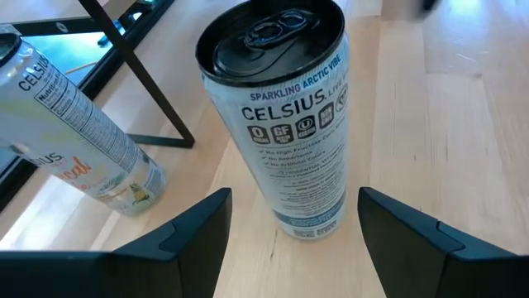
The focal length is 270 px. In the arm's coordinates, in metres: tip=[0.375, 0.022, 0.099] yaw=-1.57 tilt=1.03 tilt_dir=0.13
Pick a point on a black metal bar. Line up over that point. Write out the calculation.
Black metal bar: at (150, 83)
Spot straight below the gripper: (312, 267)
Error right in the picture ≈ -0.112 m
Error up in the picture ≈ 0.125 m
Picture right, in the arm's axes = (cos(yaw), sin(yaw)) = (cos(-1.57), sin(-1.57)) = (0.001, -1.000)
Picture up, in the arm's axes = (-sin(yaw), cos(yaw)) = (1.000, 0.001)
Move = error right × picture right + error up × picture up = -0.112 × (0.001, -1.000) + 0.125 × (1.000, 0.001) = (0.125, 0.112) m
Target = tip + move = (0.375, 0.022) + (0.125, 0.112) = (0.500, 0.134) m
Length of the move = √(0.125² + 0.112²) = 0.168 m
Lined up before the move (within 0.02 m)? 0.168 ≥ 0.02, so no
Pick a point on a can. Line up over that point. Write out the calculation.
Can: at (58, 131)
Spot straight below the gripper: (312, 267)
Error right in the picture ≈ -0.143 m
Error up in the picture ≈ 0.059 m
Picture right, in the arm's axes = (cos(yaw), sin(yaw)) = (cos(-1.57), sin(-1.57)) = (0.001, -1.000)
Picture up, in the arm's axes = (-sin(yaw), cos(yaw)) = (1.000, 0.001)
Move = error right × picture right + error up × picture up = -0.143 × (0.001, -1.000) + 0.059 × (1.000, 0.001) = (0.059, 0.143) m
Target = tip + move = (0.375, 0.022) + (0.059, 0.143) = (0.434, 0.165) m
Length of the move = √(0.059² + 0.143²) = 0.155 m
Lined up before the move (within 0.02 m)? 0.155 ≥ 0.02, so no
